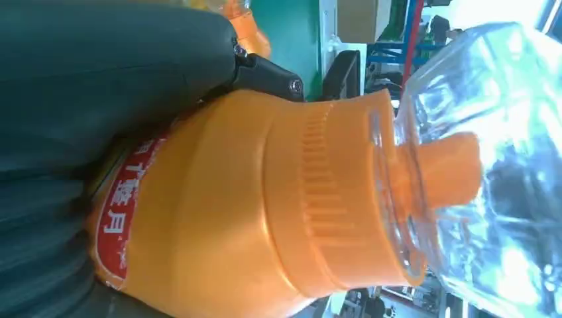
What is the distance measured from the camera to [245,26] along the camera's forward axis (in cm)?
39.0

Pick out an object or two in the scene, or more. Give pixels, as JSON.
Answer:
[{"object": "orange spout", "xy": [444, 169]}, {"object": "cardboard box", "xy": [364, 19]}, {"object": "clear faceted cap", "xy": [490, 165]}, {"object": "orange bottle", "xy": [252, 218]}, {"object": "red label", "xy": [126, 212]}, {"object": "ribbed orange collar", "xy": [331, 199]}]
